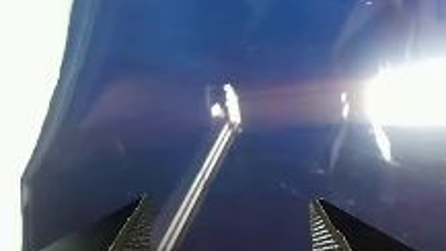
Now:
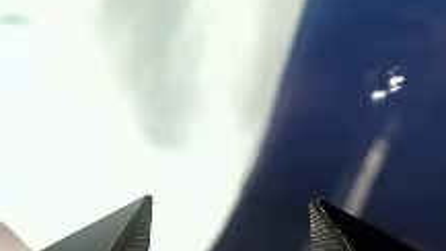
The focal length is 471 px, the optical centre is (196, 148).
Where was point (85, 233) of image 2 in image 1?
on the gripper
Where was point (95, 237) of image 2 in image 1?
on the gripper
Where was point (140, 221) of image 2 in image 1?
on the gripper
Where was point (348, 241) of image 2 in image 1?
on the gripper
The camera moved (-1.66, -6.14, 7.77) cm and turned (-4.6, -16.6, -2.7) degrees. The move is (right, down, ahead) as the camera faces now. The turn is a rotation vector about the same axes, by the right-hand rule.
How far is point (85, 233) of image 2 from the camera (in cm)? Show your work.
Match in image 1: it moves with the camera, so can't triangulate
Depth ≈ 13.9 cm
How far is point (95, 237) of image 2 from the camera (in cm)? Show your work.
Match in image 1: it moves with the camera, so can't triangulate
Depth ≈ 13.3 cm
